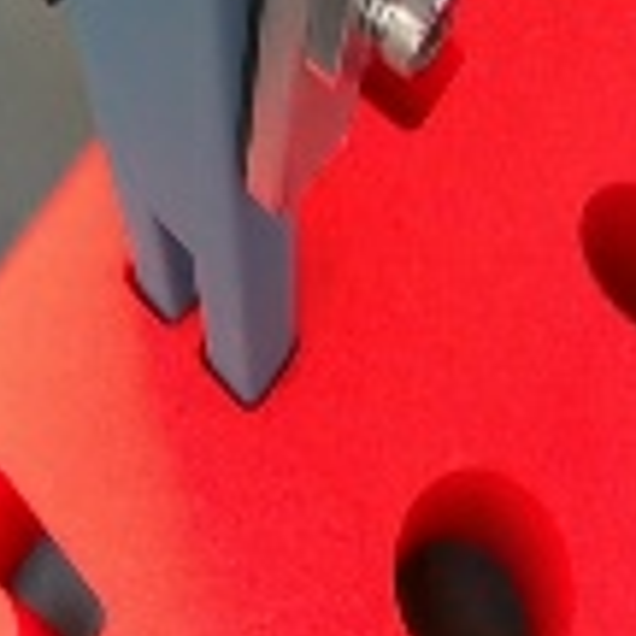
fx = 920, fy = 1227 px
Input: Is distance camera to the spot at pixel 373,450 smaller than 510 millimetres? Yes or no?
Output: Yes.
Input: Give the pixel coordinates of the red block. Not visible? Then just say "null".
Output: 250,515
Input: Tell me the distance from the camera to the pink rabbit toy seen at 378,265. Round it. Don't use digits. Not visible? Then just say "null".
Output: null
